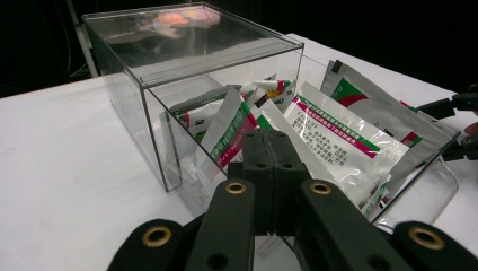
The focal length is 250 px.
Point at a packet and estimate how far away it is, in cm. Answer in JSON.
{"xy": [359, 153], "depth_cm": 13.8}
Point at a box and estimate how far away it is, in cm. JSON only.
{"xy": [176, 51], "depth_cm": 20.5}
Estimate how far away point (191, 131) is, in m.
0.182
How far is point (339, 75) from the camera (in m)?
0.177
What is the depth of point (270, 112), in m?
0.144
